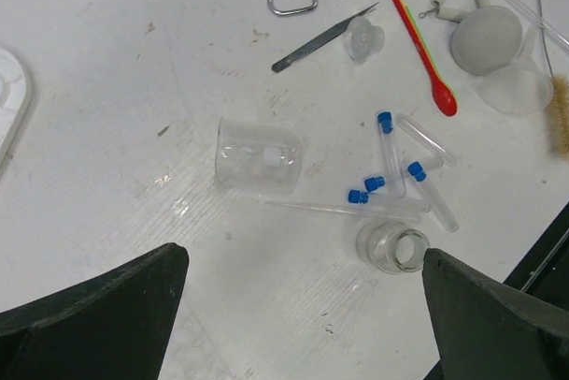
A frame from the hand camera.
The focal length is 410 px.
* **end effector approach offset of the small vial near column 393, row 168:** 197 mm
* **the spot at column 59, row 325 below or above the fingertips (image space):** below
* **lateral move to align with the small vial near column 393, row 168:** 78 mm right
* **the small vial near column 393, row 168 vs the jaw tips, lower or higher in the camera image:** higher
